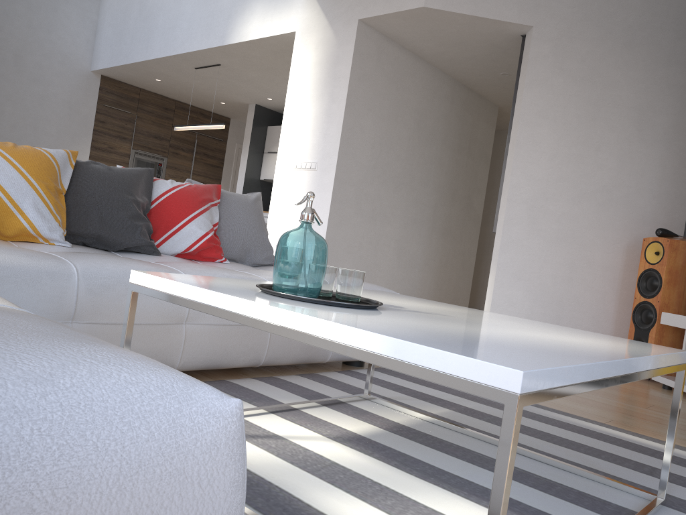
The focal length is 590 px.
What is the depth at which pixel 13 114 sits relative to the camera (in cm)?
744

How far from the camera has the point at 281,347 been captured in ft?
8.24

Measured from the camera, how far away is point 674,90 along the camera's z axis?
15.2 feet

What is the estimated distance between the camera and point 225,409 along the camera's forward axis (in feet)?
2.00

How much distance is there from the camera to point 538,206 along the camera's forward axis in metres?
4.57

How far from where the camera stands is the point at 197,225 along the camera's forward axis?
285cm

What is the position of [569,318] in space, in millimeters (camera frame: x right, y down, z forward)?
(1751, 470, 4601)

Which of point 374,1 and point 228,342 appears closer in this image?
point 228,342

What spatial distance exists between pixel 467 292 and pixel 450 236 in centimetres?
80

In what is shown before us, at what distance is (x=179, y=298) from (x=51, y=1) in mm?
7827

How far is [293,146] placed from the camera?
17.4 feet

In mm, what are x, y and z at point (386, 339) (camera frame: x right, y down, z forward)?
(73, 138, 997)

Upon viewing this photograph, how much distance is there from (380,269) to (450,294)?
4.31 ft

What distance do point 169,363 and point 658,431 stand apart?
2109mm

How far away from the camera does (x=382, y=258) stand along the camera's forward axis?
5539 millimetres

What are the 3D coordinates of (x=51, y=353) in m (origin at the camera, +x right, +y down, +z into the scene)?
(-0.28, 0.09, 0.58)

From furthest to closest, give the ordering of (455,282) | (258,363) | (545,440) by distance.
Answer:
(455,282), (258,363), (545,440)

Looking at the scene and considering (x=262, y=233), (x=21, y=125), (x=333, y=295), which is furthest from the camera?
(x=21, y=125)

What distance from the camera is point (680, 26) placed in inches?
182

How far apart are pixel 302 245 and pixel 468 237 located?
18.0 feet

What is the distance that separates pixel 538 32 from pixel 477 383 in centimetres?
433

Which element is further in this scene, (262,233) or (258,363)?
(262,233)

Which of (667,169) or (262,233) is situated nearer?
(262,233)
